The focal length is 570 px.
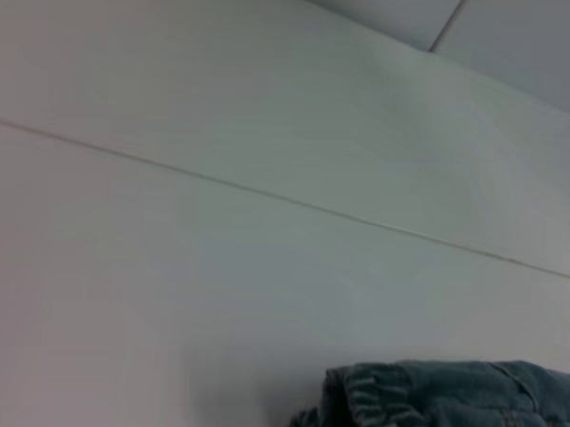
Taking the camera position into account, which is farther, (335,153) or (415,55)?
(415,55)

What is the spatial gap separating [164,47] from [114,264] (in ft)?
0.91

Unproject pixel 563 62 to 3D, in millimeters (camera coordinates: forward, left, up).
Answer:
(1039, -497, 270)

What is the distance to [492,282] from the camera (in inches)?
17.70

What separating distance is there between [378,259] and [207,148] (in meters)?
0.14

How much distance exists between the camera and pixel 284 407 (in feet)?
0.87

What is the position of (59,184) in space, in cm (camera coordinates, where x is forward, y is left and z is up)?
(30.9, 12.1, 1.5)

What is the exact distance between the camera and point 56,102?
1.198 feet

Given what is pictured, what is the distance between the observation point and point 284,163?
0.44 meters

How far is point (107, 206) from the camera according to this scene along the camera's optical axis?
0.31 metres

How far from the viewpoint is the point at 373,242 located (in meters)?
0.41

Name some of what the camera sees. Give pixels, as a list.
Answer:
- waist [440,398]

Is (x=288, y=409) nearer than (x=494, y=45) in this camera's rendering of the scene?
Yes

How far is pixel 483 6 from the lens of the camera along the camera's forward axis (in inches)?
36.39

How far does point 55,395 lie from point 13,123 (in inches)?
6.97

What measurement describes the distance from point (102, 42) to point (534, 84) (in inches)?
33.34

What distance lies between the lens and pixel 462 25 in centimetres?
93.5

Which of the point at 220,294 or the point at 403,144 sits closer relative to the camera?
the point at 220,294
